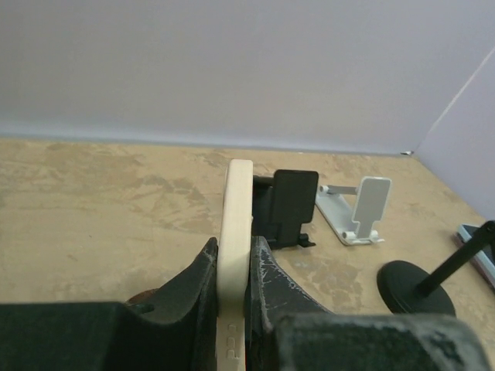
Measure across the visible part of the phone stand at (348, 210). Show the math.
Real span ~ 9.4 cm
Endpoints: (320, 210), (384, 210)
Span in the image = 384 - 320 = 64 px
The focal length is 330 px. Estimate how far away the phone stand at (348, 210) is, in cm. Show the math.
Distance from the camera = focal length * real span / span in the image = 330 * 9.4 / 64 = 48.5 cm
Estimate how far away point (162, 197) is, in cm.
41.9
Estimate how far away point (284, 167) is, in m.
0.59
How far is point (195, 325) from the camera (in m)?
0.07
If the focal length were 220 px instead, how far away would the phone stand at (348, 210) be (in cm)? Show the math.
Distance from the camera = focal length * real span / span in the image = 220 * 9.4 / 64 = 32.3 cm
